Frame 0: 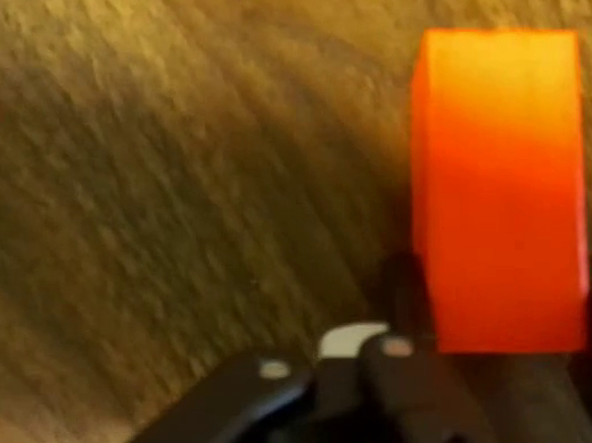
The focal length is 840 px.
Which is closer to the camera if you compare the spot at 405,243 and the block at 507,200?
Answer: The block at 507,200
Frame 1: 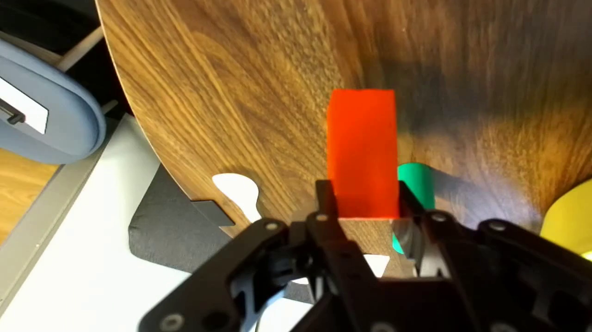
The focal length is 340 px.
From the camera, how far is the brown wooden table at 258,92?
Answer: 21.9 centimetres
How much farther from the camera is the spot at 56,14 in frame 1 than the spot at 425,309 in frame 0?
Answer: 128.2 centimetres
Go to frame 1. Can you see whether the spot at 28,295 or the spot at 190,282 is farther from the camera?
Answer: The spot at 28,295
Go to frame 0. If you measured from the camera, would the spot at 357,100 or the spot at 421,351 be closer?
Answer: The spot at 421,351
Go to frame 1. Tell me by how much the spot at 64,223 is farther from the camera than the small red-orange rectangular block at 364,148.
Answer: 125.9 centimetres
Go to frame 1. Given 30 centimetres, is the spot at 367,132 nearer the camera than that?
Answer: Yep
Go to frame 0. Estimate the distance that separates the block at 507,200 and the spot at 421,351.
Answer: 4.1 centimetres
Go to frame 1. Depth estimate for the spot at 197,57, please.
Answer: 20.4 centimetres
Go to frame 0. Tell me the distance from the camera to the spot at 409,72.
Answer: 18.6 centimetres
